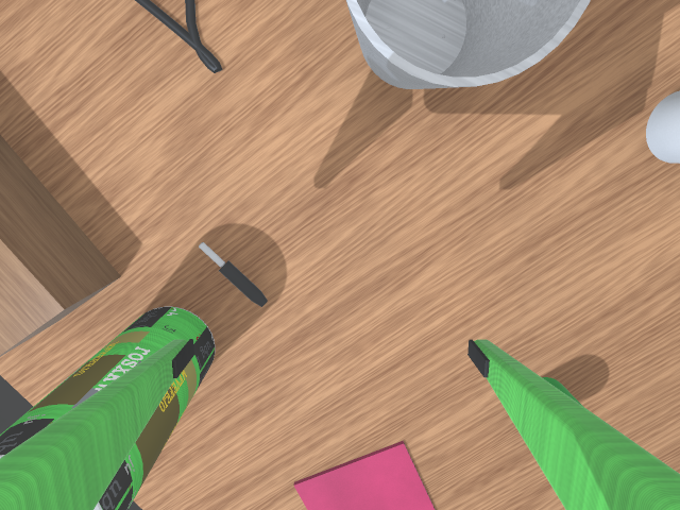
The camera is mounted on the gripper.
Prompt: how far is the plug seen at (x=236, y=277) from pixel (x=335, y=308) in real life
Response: 0.063 m

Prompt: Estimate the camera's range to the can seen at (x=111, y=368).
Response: 0.176 m

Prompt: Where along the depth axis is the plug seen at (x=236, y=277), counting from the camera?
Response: 0.238 m

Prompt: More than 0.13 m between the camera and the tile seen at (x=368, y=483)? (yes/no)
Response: yes

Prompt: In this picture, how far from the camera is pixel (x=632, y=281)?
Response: 0.251 m

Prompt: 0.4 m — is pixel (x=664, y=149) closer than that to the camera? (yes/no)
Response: yes

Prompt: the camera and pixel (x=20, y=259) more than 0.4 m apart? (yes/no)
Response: no

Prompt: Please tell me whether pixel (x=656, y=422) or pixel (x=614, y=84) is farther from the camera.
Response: pixel (x=656, y=422)

